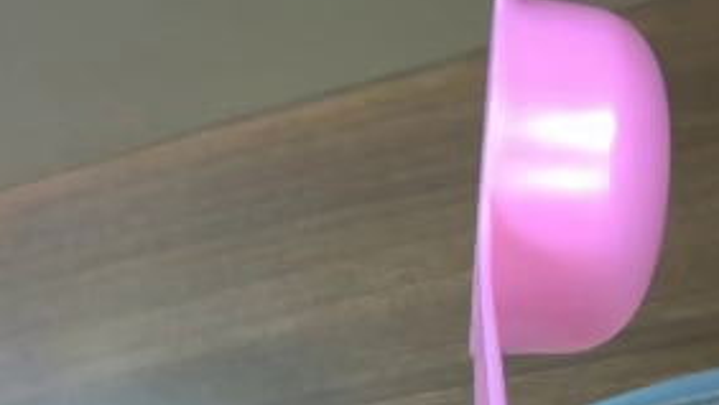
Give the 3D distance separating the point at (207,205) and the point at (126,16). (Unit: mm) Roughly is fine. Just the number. 126
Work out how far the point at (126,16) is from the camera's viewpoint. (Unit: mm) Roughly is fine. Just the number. 535
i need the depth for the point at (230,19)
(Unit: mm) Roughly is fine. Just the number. 537
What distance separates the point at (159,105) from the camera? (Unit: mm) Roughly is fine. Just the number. 595
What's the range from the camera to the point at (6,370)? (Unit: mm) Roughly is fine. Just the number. 555
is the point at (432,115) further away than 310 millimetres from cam Yes.
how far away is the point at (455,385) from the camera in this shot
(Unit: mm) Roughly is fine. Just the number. 428
